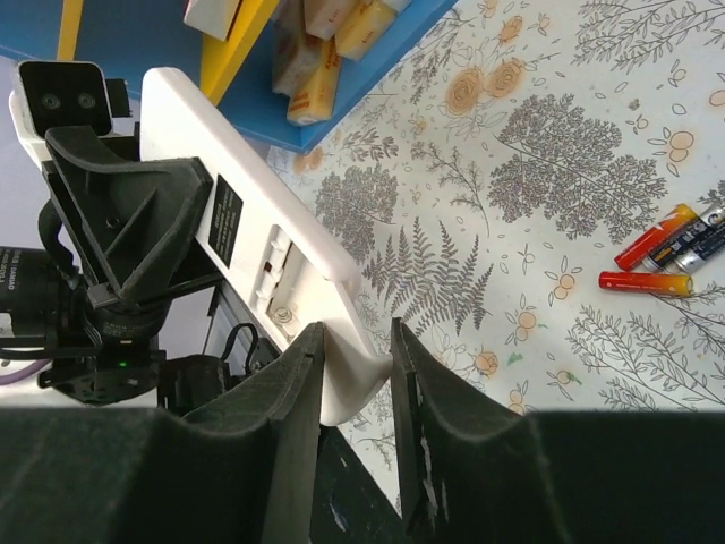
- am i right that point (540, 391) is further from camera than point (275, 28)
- No.
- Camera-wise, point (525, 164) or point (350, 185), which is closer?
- Point (525, 164) is closest.
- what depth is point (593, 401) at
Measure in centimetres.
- It's 25.3 centimetres away.
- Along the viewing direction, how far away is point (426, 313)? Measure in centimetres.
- It's roughly 36.9 centimetres from the lens.
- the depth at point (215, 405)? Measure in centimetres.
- Looks like 8.2 centimetres.
